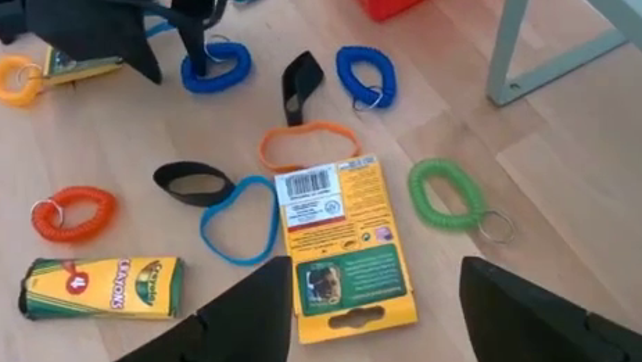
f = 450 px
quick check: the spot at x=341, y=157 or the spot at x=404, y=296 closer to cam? The spot at x=404, y=296.
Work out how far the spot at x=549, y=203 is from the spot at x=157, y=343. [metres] 0.276m.
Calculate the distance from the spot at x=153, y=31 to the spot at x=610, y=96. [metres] 0.362m.
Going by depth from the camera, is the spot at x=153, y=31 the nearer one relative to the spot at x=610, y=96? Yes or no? No.
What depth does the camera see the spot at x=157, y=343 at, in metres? 0.063m.
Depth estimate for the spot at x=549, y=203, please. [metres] 0.281m.
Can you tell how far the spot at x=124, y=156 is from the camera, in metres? 0.347m.
